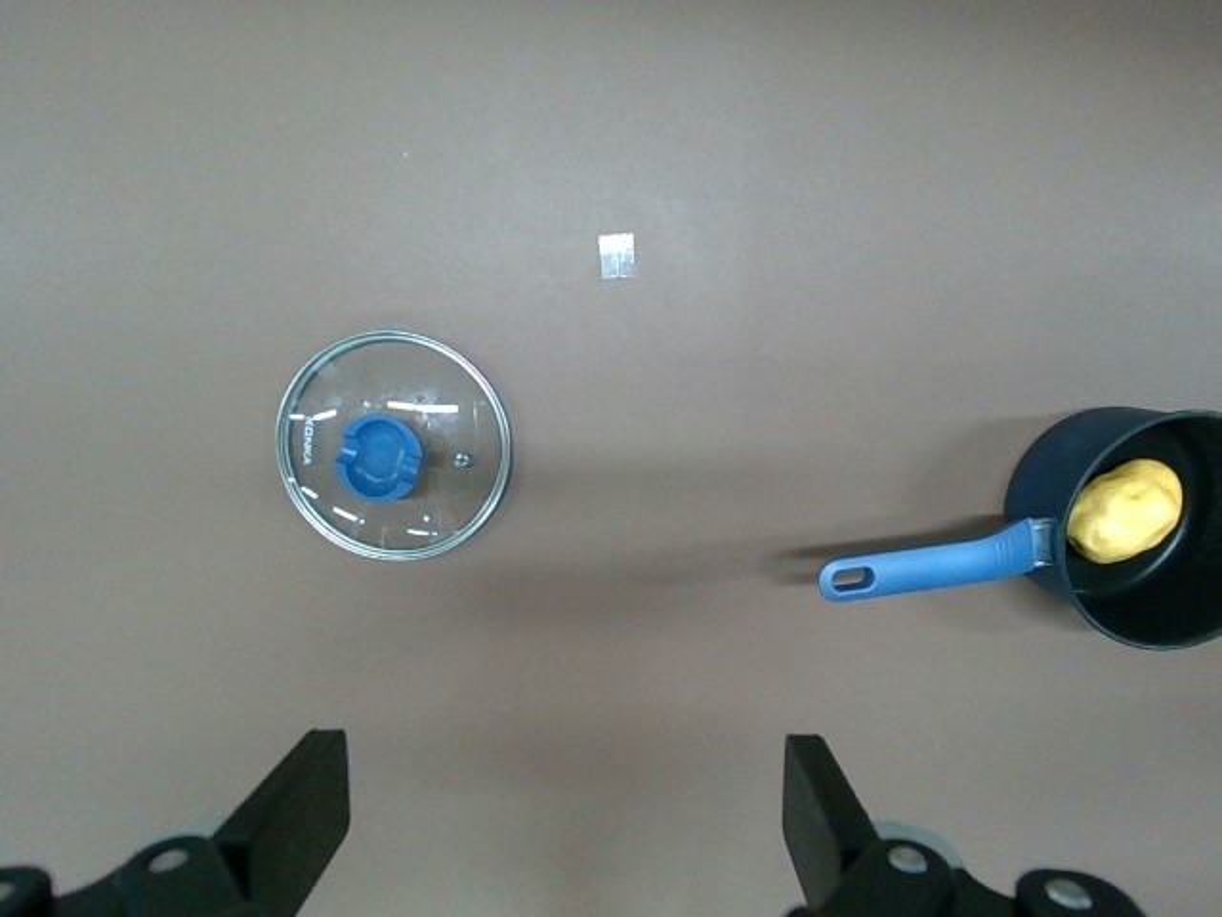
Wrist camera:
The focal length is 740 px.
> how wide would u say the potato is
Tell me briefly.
61 mm
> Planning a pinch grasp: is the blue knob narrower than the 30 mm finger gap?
nope
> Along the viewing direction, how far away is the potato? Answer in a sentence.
I'd estimate 513 mm.
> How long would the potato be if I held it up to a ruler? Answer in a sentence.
I'd put the potato at 86 mm.
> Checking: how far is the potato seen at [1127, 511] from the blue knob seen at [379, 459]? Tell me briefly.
Somewhere around 524 mm.
